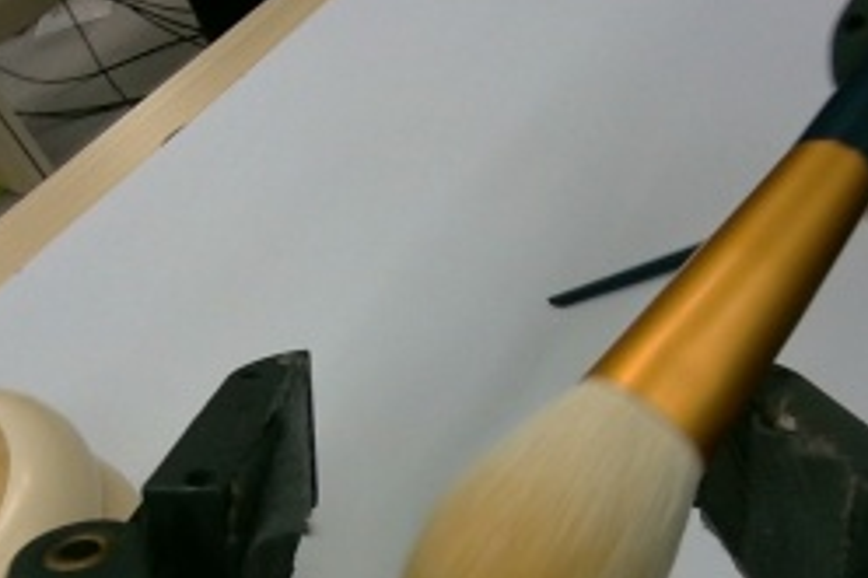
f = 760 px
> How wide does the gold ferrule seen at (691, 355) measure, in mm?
14 millimeters
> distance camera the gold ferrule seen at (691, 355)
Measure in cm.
8.6 centimeters
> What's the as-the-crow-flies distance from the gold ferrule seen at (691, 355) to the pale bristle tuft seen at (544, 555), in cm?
2.9 centimeters
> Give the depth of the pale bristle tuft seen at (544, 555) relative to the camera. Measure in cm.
7.5 centimeters
